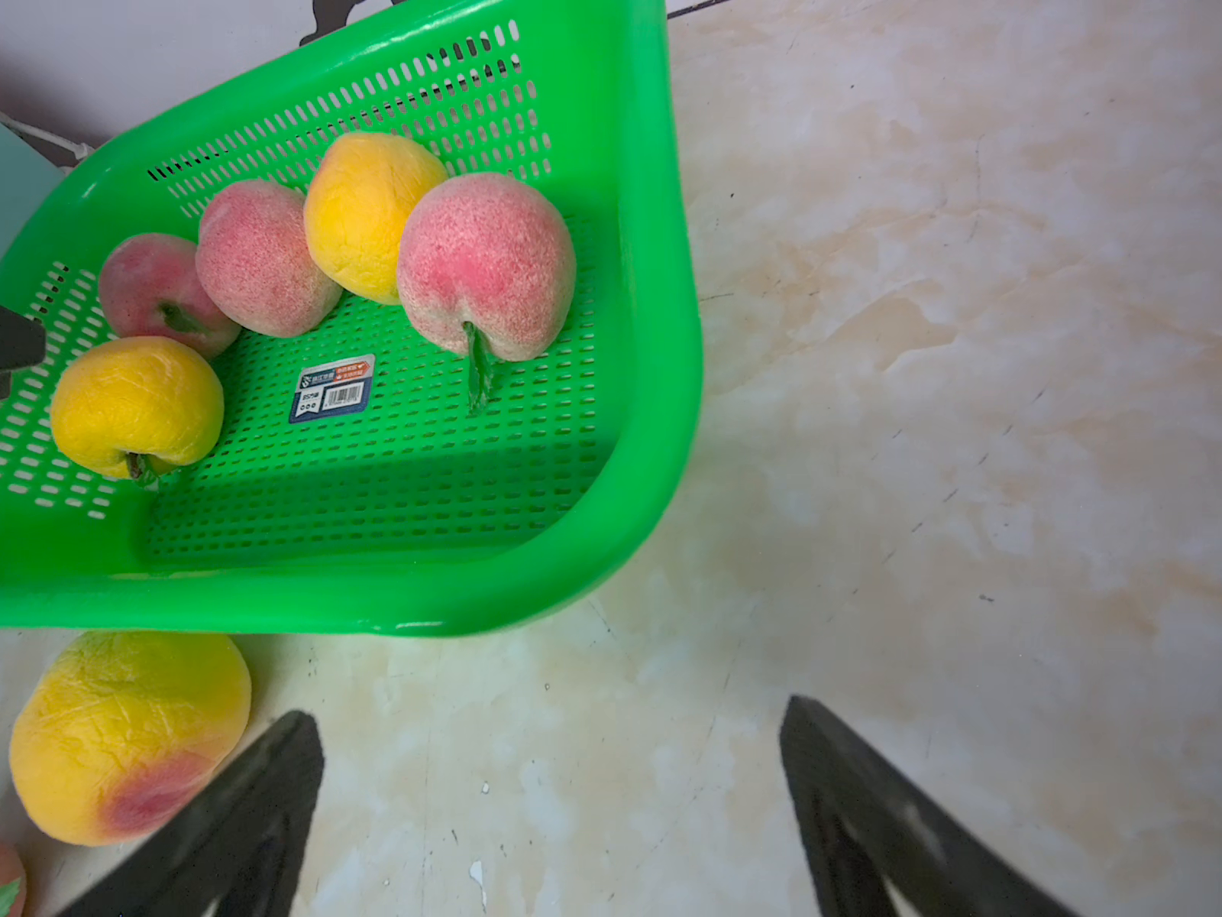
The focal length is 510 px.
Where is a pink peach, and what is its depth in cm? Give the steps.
Pixel: (487, 259)
Edges: (400, 253), (575, 277)
Size in pixels = sqrt((575 - 400)**2 + (277 - 253)**2) = 177 px
Real size ~ 7.4 cm
Depth = focal length * real size / size in pixels = 510 * 7.4 / 177 = 21.3 cm
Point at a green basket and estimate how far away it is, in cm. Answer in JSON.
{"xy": [411, 517], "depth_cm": 25.0}
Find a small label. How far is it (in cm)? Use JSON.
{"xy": [334, 387], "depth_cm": 29.9}
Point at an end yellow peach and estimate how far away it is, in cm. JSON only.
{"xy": [131, 720], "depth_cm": 19.0}
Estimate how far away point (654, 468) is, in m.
0.124
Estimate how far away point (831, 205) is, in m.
0.240
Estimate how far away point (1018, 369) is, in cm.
18.8
